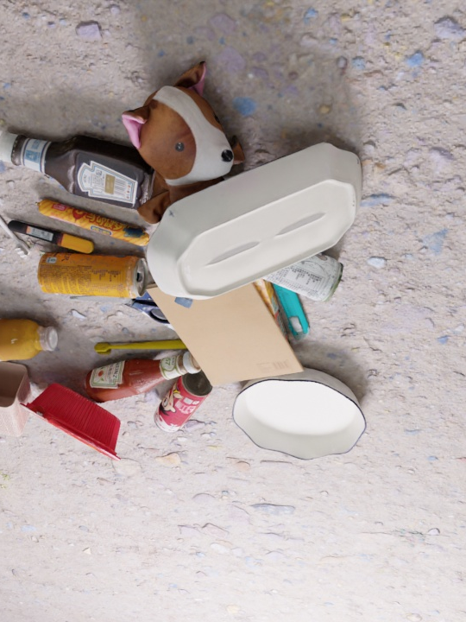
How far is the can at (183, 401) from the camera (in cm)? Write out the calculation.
Edge pixels: (204, 373), (159, 427)
True size ~ 11.3 cm
Size in the image = sqrt((204 - 159)**2 + (427 - 373)**2) = 70 px
Focal length ~ 790 px
Distance = focal length * true size / size in the image = 790 * 11.3 / 70 = 127.5 cm
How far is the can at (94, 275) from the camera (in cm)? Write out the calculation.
Edge pixels: (36, 273), (152, 280)
True size ~ 16.1 cm
Size in the image = sqrt((152 - 36)**2 + (280 - 273)**2) = 116 px
Distance = focal length * true size / size in the image = 790 * 16.1 / 116 = 109.6 cm
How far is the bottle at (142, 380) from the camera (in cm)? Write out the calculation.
Edge pixels: (84, 388), (195, 361)
True size ~ 18.0 cm
Size in the image = sqrt((195 - 84)**2 + (388 - 361)**2) = 114 px
Distance = focal length * true size / size in the image = 790 * 18.0 / 114 = 124.7 cm
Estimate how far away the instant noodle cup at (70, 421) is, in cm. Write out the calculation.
Edge pixels: (25, 405), (119, 458)
True size ~ 18.0 cm
Size in the image = sqrt((119 - 25)**2 + (458 - 405)**2) = 108 px
Distance = focal length * true size / size in the image = 790 * 18.0 / 108 = 131.7 cm
